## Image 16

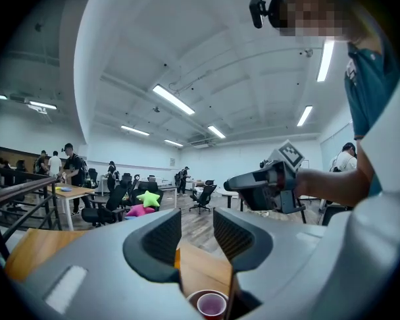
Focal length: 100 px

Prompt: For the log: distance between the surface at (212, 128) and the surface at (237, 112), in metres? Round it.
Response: 1.5

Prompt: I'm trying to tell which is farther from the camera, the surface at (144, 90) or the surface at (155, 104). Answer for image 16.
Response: surface at (155, 104)

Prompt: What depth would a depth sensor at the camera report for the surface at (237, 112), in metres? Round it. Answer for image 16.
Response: 3.9

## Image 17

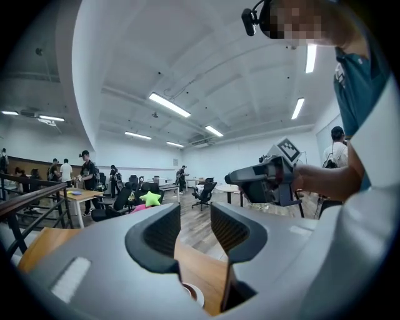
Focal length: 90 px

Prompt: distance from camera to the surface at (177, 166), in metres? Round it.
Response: 7.1

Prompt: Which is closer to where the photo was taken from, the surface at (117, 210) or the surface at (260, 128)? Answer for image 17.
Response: surface at (117, 210)

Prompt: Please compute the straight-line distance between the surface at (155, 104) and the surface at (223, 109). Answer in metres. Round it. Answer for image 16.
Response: 2.6

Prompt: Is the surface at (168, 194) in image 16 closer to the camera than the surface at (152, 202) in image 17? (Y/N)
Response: N

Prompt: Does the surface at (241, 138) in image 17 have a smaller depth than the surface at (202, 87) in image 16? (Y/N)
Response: N

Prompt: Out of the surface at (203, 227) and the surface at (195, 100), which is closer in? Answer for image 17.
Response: surface at (203, 227)

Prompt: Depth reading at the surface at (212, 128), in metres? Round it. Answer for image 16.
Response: 3.6

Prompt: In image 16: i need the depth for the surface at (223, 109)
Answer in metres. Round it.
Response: 3.8

